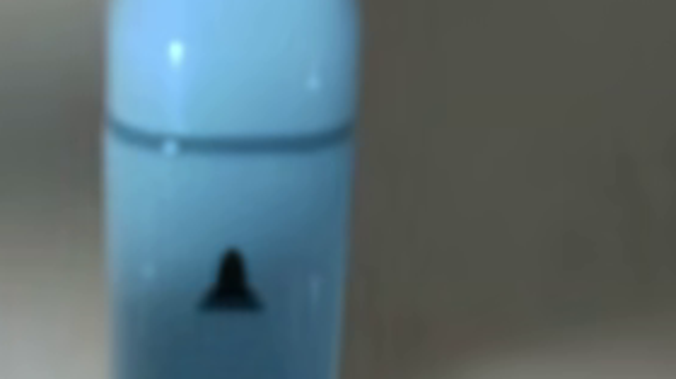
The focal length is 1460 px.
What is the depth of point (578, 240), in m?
0.133
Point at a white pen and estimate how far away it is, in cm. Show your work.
Pixel: (230, 100)
Endpoints: (109, 240), (346, 246)
Apparent size = sqrt((346 - 109)**2 + (246 - 240)**2) = 237 px
Real size ~ 1.5 cm
Distance from the camera = focal length * real size / apparent size = 1460 * 1.5 / 237 = 9.2 cm
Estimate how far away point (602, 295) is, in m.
0.136
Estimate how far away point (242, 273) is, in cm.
8.9
